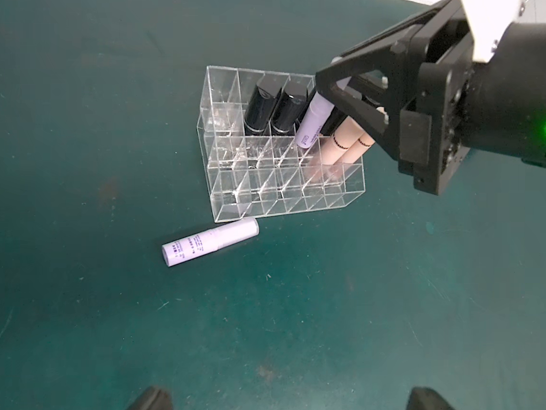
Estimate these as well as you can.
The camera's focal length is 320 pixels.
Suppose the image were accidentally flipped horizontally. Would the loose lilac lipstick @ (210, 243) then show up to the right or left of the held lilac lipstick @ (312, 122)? right
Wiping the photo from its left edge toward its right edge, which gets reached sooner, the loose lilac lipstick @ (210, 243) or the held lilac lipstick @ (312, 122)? the loose lilac lipstick
